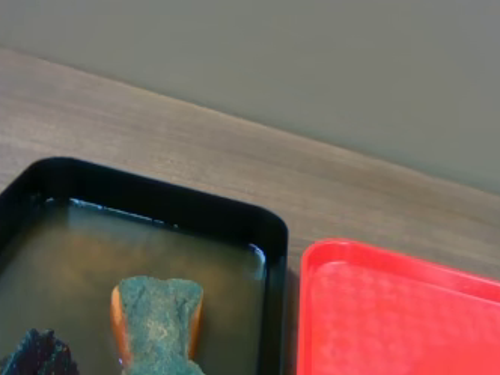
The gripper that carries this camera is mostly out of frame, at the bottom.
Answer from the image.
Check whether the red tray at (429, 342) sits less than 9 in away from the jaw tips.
No.

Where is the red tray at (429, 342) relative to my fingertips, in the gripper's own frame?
3.4 in to the right / 7.6 in down / 8.3 in forward.

